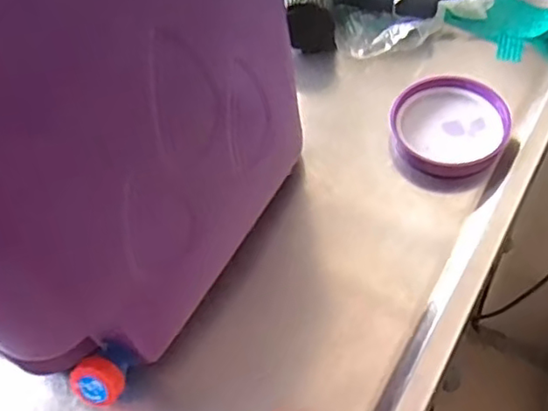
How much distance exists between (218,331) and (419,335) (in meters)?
0.18

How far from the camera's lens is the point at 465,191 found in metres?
0.58

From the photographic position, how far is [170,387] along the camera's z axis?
1.745 feet

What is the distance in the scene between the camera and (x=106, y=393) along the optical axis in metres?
0.48

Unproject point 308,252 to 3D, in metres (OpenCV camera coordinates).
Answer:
(0.033, 0.044, 0.586)

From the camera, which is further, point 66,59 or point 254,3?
point 254,3

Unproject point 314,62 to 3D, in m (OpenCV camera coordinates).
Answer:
(0.047, -0.165, 0.711)

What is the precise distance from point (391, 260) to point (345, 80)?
0.25 meters

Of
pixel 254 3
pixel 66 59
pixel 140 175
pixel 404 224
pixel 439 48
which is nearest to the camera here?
pixel 66 59

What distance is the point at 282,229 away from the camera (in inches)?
23.40

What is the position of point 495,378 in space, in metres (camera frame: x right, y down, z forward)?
(0.482, 0.377, 1.313)

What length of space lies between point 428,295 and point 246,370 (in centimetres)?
17.4

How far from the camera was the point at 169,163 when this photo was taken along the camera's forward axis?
398mm

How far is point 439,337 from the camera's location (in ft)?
1.63

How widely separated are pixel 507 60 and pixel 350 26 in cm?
18.1

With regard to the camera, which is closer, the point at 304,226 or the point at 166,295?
the point at 166,295

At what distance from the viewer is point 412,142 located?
624 millimetres

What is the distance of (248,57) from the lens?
17.23 inches

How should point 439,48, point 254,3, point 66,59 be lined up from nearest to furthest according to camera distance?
1. point 66,59
2. point 254,3
3. point 439,48

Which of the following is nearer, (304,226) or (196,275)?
(196,275)

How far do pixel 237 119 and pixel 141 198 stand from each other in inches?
4.02

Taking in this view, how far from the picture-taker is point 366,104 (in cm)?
67.6

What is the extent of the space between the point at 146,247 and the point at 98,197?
0.07m
